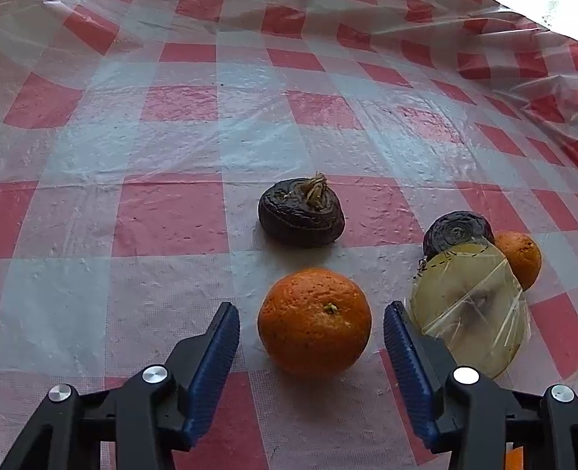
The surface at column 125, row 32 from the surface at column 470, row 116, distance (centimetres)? 39.5
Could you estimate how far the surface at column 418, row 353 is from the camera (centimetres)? 8.4
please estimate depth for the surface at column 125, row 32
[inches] 10.6
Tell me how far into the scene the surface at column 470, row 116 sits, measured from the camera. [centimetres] 33.8
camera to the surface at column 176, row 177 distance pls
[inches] 7.0
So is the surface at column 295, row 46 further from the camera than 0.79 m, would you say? Nope
